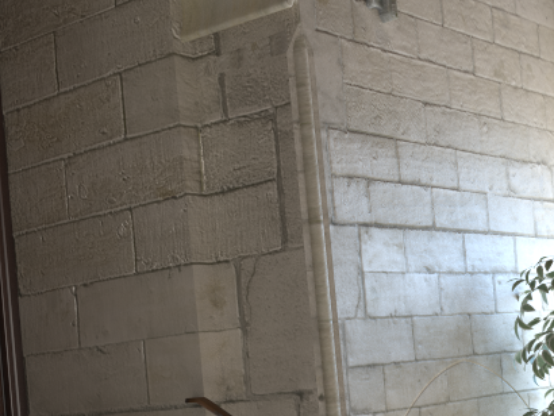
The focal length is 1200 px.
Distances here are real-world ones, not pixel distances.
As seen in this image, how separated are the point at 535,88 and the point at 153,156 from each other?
5.48 ft

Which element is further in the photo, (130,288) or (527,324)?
(527,324)

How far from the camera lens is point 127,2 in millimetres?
3674

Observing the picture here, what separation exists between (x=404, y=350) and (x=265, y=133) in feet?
2.52

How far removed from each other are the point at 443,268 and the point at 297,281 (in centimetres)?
68

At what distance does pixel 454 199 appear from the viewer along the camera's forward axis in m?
3.95

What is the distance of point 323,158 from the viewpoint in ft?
11.1

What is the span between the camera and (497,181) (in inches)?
166

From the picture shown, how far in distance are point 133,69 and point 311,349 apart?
3.35 ft

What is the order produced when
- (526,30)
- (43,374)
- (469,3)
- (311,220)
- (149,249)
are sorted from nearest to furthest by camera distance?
(311,220), (149,249), (43,374), (469,3), (526,30)

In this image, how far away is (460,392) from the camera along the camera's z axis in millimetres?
3797

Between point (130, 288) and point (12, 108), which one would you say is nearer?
point (130, 288)

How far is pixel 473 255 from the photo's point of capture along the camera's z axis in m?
4.00

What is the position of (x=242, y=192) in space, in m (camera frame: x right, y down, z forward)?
(-0.10, -0.04, 3.48)

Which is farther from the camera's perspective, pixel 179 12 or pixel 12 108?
pixel 12 108

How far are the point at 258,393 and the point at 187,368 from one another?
226mm

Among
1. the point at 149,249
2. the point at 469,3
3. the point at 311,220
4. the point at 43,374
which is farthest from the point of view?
the point at 469,3

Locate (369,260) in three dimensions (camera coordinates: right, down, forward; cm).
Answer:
(27, 15, 349)

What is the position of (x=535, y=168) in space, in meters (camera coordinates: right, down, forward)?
(0.94, -0.14, 4.47)

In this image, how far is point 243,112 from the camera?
349cm

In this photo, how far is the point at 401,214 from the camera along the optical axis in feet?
12.0

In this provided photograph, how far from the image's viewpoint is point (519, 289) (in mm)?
4231

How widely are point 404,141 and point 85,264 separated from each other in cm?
106
